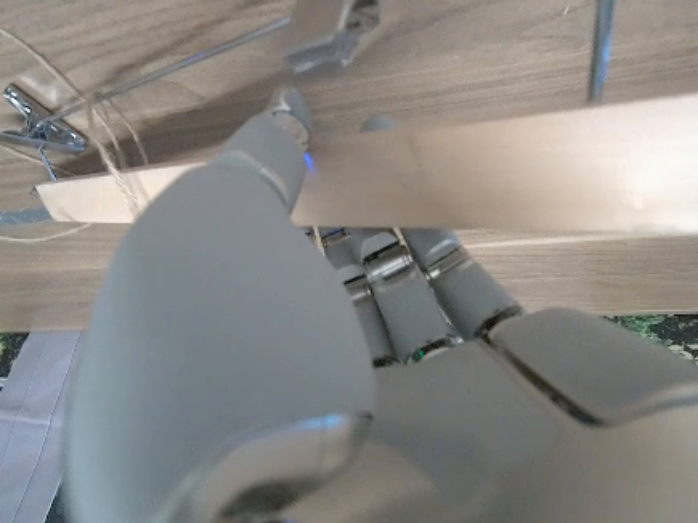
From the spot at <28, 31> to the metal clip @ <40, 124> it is 6.4 centimeters.
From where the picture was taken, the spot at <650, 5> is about 19.6 centimeters away.
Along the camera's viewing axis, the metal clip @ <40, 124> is 23.0 centimeters out.
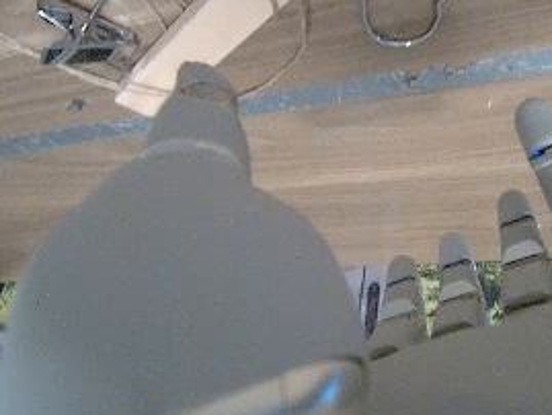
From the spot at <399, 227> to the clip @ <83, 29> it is 29.2 centimeters.
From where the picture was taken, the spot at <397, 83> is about 28.4 centimeters away.
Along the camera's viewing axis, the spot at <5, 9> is 30.4 centimeters out.
